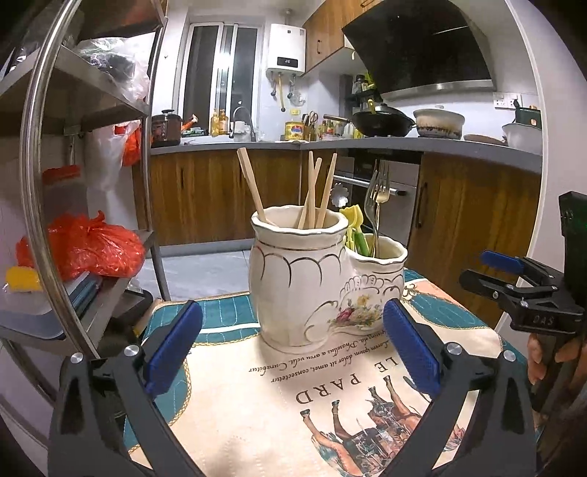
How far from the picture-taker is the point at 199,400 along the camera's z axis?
143 millimetres

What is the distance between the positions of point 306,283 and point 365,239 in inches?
5.07

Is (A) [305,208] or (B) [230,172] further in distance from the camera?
(B) [230,172]

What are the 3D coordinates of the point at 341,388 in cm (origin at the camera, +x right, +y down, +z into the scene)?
(4.5, 13.2, 16.8)

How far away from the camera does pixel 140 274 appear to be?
49.57 inches

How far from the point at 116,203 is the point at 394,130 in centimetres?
156.5

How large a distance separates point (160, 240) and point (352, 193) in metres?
1.318

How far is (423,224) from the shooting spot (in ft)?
2.062

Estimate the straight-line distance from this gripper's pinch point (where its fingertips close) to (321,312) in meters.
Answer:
0.063

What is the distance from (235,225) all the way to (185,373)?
1466 mm

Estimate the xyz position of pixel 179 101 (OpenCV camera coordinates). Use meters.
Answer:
(-1.047, -1.312, 1.642)

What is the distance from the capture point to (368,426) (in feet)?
0.413

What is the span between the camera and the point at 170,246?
1475mm

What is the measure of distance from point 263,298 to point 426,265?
25.02 inches

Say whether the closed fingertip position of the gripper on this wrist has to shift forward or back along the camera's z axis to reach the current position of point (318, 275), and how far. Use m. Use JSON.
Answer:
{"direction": "forward", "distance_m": 0.041}

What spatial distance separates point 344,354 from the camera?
8.18 inches

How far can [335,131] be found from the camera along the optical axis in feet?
5.713

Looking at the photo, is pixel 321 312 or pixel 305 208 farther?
pixel 305 208

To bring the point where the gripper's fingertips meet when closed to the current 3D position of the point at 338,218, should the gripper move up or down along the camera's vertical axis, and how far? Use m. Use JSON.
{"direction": "up", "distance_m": 0.054}

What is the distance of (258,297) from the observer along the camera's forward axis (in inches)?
7.42

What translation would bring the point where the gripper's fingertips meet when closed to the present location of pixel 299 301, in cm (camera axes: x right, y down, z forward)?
(0.7, 1.3, 4.3)

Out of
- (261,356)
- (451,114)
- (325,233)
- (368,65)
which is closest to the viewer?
(325,233)

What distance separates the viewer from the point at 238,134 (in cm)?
175.5

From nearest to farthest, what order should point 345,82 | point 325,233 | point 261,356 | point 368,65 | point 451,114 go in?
point 325,233 → point 261,356 → point 451,114 → point 368,65 → point 345,82

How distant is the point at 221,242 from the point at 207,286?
452 millimetres

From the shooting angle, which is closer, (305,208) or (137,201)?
(305,208)

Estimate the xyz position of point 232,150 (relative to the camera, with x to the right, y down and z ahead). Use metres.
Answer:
(-0.386, -0.602, 1.385)
